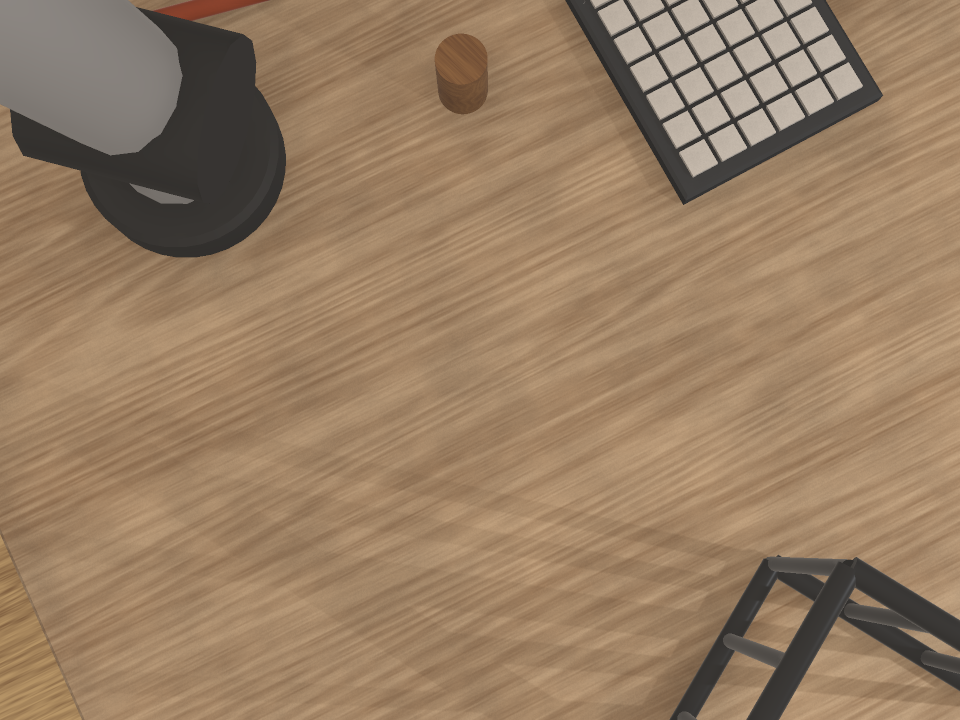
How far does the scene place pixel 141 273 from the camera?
2.520ft

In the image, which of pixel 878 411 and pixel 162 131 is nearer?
pixel 162 131

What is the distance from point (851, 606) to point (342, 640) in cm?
27.6

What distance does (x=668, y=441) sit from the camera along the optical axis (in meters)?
0.753

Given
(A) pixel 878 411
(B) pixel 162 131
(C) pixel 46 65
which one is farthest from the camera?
(A) pixel 878 411

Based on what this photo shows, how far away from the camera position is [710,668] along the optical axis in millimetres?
722

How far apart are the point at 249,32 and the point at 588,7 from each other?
0.199 meters

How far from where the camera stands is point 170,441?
755 mm

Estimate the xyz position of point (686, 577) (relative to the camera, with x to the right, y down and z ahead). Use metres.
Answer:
(0.114, 0.121, 0.742)

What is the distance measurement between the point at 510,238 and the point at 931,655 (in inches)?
12.68

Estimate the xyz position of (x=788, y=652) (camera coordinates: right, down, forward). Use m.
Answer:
(0.132, 0.125, 0.572)

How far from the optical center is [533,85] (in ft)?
2.566

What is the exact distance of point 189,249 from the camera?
74.5 centimetres

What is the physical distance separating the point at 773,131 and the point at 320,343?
28.4 cm

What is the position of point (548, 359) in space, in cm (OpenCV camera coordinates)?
(3.9, 0.0, 76.0)

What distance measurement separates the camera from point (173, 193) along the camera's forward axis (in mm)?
652

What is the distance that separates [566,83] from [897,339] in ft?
0.788

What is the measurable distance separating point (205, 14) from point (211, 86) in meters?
0.184

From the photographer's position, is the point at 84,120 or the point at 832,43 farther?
the point at 832,43

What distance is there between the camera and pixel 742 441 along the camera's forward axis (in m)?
0.753

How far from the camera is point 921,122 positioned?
77.7 cm

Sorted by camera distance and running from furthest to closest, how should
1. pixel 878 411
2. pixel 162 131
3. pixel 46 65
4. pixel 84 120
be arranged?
pixel 878 411 > pixel 162 131 > pixel 84 120 > pixel 46 65

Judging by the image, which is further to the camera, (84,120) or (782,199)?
(782,199)
